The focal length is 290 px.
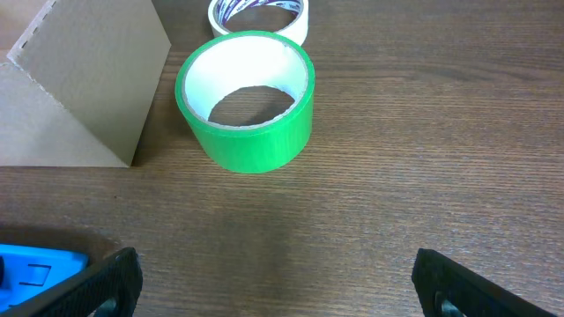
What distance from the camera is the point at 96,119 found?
6.67 inches

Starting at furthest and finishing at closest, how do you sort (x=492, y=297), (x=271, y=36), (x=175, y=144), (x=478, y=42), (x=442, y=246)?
(x=478, y=42), (x=175, y=144), (x=271, y=36), (x=442, y=246), (x=492, y=297)

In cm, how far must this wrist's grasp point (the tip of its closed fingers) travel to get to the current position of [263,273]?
8.6

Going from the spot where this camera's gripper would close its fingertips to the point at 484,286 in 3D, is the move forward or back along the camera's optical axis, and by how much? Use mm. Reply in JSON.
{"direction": "back", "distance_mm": 28}

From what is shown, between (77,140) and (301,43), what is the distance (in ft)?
0.64

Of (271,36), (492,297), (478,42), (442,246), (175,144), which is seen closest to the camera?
(492,297)

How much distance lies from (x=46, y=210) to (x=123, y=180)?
5.6 cm

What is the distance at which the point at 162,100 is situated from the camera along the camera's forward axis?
0.24 metres

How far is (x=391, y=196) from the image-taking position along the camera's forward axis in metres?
0.19

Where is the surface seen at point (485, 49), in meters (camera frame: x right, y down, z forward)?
(0.182, -0.095, 0.250)

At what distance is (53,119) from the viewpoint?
15.4 cm

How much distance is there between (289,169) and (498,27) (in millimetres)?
241

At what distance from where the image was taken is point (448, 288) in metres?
0.08

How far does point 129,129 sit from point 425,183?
213 mm

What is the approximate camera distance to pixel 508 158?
200 mm

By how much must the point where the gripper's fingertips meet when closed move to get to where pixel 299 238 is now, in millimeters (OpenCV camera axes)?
(13, 16, 87)

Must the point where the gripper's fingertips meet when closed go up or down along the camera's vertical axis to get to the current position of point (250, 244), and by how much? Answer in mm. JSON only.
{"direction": "down", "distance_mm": 20}

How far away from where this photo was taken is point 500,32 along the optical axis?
0.26 m

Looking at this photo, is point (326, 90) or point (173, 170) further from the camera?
point (326, 90)

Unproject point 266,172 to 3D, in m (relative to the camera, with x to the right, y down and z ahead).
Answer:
(-0.009, 0.011, 0.205)

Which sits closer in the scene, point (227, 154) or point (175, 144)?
point (227, 154)

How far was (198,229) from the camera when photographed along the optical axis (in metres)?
0.19

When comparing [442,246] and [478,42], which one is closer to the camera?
[442,246]

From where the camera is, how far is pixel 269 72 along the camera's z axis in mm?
229

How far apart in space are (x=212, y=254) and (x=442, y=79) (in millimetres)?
226

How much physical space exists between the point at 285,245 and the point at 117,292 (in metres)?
0.11

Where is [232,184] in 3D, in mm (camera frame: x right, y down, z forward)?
(-33, 19, 202)
